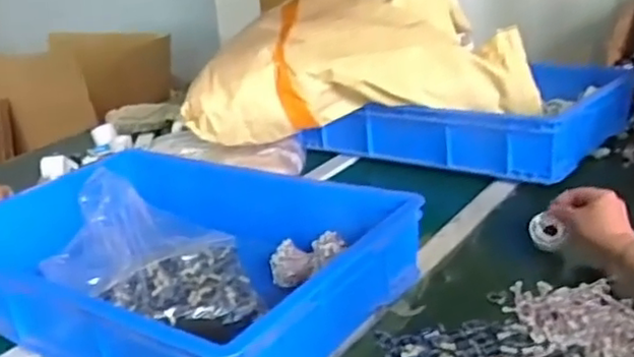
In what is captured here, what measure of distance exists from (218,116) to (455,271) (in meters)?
0.557

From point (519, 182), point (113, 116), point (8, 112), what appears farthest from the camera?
point (8, 112)

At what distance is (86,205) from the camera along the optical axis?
0.947 metres

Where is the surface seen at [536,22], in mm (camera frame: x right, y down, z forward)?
(589, -416, 1888)

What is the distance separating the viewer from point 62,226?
37.51 inches

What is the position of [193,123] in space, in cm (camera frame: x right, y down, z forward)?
(-23.5, -10.4, 127.5)

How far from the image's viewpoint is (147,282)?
0.877 m

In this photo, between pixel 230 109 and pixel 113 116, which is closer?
pixel 230 109

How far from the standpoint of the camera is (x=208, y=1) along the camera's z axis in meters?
2.589

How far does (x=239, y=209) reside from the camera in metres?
1.073

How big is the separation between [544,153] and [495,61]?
23.5 cm

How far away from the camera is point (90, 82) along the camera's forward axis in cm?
227.8

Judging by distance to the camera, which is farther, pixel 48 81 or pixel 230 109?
pixel 48 81

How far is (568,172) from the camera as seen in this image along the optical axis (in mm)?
1214

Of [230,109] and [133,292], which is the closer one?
[133,292]

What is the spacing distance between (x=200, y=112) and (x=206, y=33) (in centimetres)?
144.7

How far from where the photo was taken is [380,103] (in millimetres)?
1298

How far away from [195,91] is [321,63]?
244 millimetres

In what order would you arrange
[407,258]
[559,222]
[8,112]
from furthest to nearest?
1. [8,112]
2. [559,222]
3. [407,258]

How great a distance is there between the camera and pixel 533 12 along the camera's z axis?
1.879 metres

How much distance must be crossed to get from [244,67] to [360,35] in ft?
0.731

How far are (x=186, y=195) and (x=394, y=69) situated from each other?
0.453m

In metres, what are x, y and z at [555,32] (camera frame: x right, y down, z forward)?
(0.626, -0.384, 1.851)
